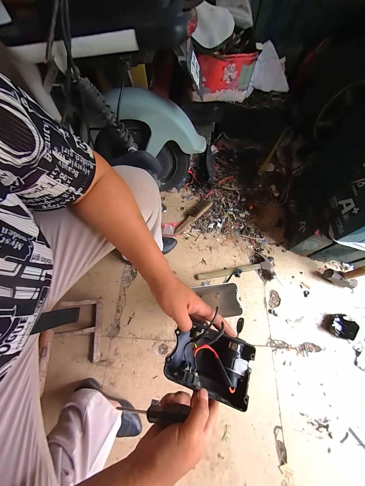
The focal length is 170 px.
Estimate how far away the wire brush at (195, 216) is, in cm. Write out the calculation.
Opposite edges: (173, 234), (211, 199)
Actual span across the line of sight ≈ 24.7 cm
Apparent span = √((211 - 173)² + (234 - 199)²) = 52 px
Distance = focal length · actual span / apparent span = 170 · 24.7 / 52 = 80.8 cm
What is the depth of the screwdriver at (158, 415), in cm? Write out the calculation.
Opposite edges: (117, 407), (188, 416)
Actual span across the line of sight ≈ 11.7 cm
Apparent span = √((188 - 117)² + (416 - 407)²) = 72 px
Distance = focal length · actual span / apparent span = 170 · 11.7 / 72 = 27.6 cm
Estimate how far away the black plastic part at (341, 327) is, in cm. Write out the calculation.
Opposite edges: (329, 322), (358, 331)
Actual span across the line of sight ≈ 11.2 cm
Apparent span = √((358 - 329)² + (331 - 322)²) = 30 px
Distance = focal length · actual span / apparent span = 170 · 11.2 / 30 = 63.5 cm
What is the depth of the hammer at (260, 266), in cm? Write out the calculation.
Opposite edges: (194, 275), (275, 274)
Actual span across the line of sight ≈ 34.8 cm
Apparent span = √((275 - 194)² + (275 - 274)²) = 81 px
Distance = focal length · actual span / apparent span = 170 · 34.8 / 81 = 73.0 cm
